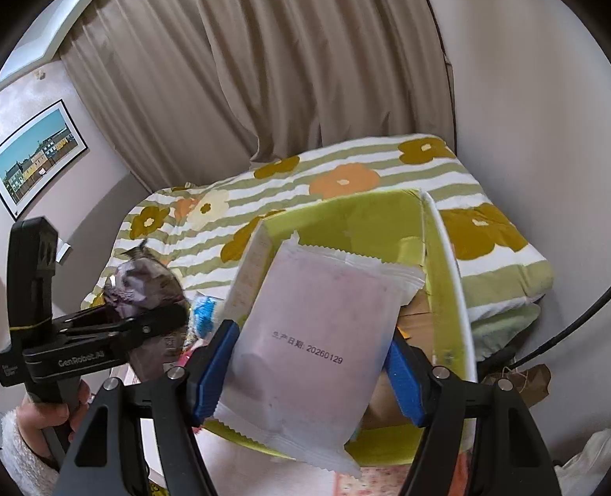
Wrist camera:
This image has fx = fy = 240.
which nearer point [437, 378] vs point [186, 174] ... point [437, 378]
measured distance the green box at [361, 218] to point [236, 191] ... 1.003 m
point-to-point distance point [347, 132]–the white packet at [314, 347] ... 1.392 m
